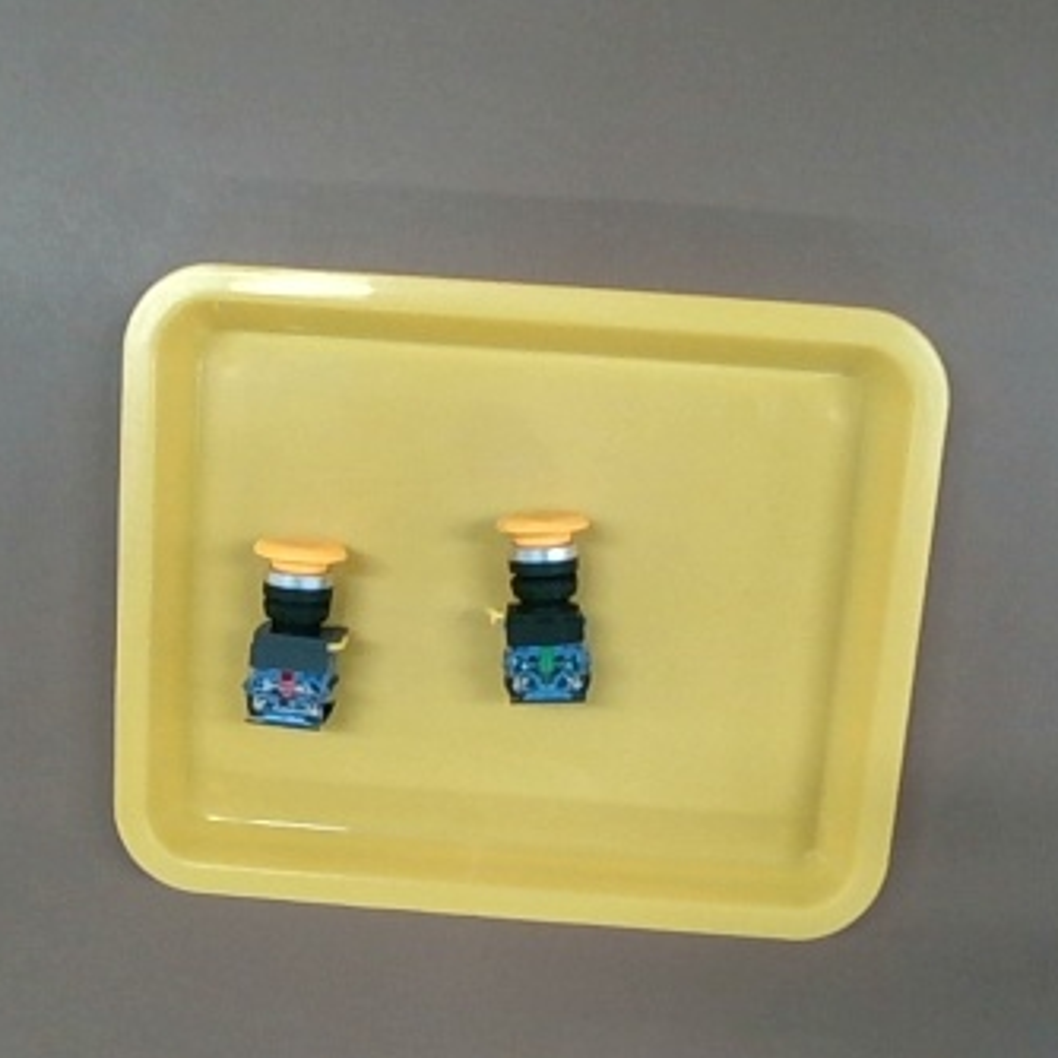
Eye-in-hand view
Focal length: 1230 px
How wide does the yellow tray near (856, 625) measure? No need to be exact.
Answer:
Roughly 33 centimetres.
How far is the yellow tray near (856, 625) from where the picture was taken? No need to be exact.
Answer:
I'd estimate 53 centimetres.
